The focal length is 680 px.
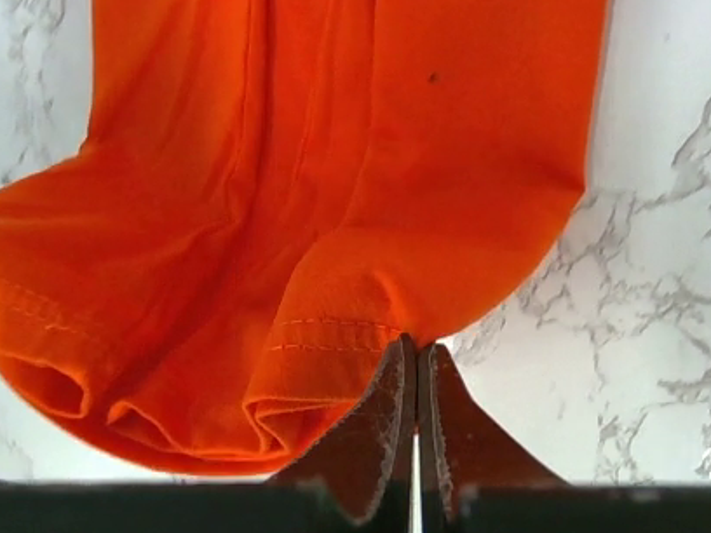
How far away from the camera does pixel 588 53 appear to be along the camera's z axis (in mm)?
217

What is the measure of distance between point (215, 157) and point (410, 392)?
0.186 metres

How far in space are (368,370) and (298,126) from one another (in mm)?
134

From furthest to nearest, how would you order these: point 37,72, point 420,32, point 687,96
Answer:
point 37,72
point 420,32
point 687,96

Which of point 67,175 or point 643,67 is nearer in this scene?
point 643,67

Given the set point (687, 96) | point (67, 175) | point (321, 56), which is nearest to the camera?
point (687, 96)

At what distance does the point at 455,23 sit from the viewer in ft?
0.748

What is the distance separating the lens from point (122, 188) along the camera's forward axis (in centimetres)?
27.9

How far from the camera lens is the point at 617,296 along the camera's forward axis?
0.757 feet

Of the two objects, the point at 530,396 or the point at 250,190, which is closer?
the point at 530,396

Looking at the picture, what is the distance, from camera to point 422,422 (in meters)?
0.103

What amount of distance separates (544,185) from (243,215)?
0.387 ft

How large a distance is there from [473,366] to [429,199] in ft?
0.228

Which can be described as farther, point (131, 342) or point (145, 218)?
point (145, 218)

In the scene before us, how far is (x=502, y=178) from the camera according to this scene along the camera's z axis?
9.04 inches

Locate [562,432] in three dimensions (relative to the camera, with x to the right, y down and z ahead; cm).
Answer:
(7.7, 6.2, 24.9)

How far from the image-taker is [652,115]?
21.5cm

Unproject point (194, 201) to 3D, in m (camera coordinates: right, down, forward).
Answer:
(-0.063, -0.026, 0.278)

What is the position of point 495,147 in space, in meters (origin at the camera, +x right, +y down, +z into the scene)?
(0.048, -0.041, 0.231)

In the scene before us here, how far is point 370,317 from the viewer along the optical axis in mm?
162

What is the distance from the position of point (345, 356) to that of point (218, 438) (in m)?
0.053

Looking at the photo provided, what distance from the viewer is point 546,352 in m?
0.246

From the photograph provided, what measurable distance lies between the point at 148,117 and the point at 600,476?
22.8cm
